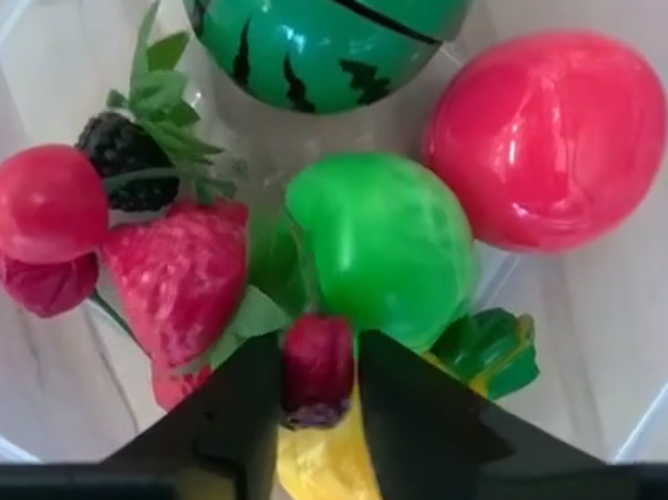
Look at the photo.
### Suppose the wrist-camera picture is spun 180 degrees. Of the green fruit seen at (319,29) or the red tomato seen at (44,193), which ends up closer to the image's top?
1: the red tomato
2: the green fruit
1

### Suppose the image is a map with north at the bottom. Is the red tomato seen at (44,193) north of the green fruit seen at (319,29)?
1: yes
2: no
1

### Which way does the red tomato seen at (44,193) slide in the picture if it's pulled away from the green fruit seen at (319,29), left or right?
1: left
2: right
1

